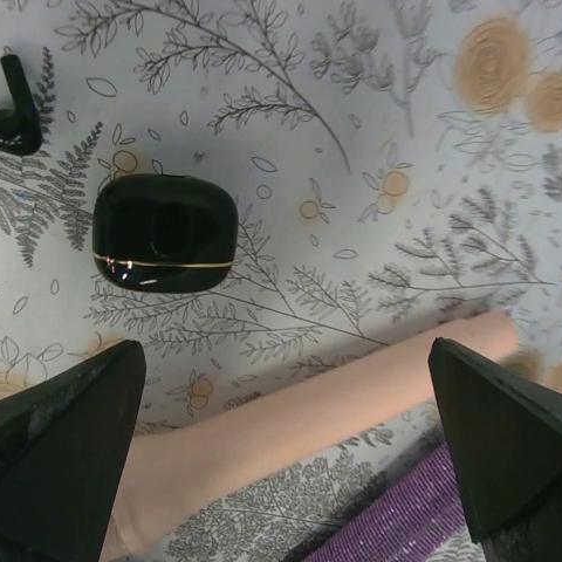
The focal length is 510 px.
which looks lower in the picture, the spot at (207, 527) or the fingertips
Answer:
The spot at (207, 527).
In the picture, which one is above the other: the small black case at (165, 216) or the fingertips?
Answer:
The small black case at (165, 216).
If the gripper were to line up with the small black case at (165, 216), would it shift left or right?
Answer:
Left.
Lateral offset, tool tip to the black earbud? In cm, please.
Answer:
Left by 9.1 centimeters.
